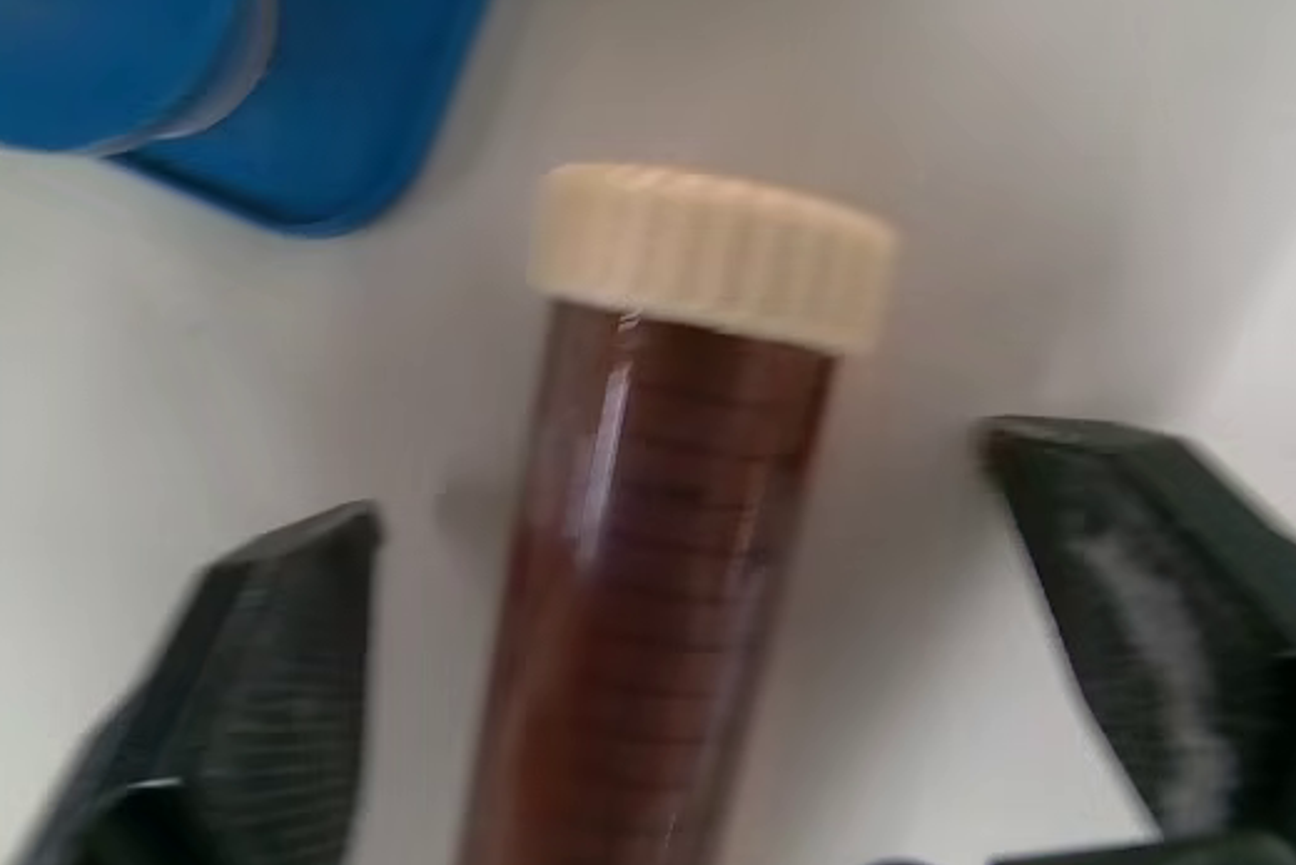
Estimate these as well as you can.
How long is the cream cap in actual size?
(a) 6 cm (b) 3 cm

b

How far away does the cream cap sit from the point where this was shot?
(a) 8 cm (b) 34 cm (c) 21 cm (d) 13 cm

a

